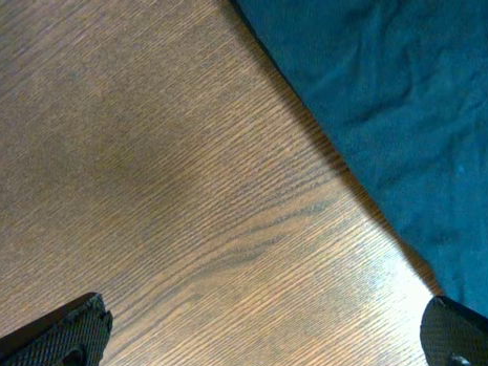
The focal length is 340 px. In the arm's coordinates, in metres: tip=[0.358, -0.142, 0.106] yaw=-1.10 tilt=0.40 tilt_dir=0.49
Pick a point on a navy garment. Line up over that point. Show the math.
Navy garment: at (448, 88)
Where the gripper would land: (266, 238)
Error right in the picture ~ 0.099 m
Error up in the picture ~ 0.087 m
Picture right, in the arm's axes = (cos(yaw), sin(yaw)) = (cos(-1.10), sin(-1.10)) = (0.454, -0.891)
Picture up, in the arm's axes = (-sin(yaw), cos(yaw)) = (0.891, 0.454)
Move = error right * picture right + error up * picture up = 0.099 * (0.454, -0.891) + 0.087 * (0.891, 0.454) = (0.122, -0.049) m
Goal = tip + move = (0.358, -0.142) + (0.122, -0.049) = (0.480, -0.191) m
Length of the move = sqrt(0.122**2 + (-0.049)**2) = 0.131 m
Lined up to begin with (within 0.02 m)? 0.131 >= 0.02, so no
